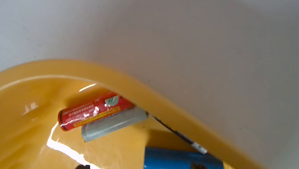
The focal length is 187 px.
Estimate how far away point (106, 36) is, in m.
0.120
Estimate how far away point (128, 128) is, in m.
0.124
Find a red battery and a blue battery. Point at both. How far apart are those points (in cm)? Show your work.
Red battery: pixel (94, 111), depth: about 11.6 cm
Blue battery: pixel (165, 160), depth: about 11.6 cm
Gap across the image: about 5.3 cm
Depth gap = 11.6 - 11.6 = 0.0 cm
Straight-line distance = sqrt(gap across the image^2 + depth gap^2) = sqrt(5.3^2 + 0.0^2) = 5.3 cm
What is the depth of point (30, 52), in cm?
12.4
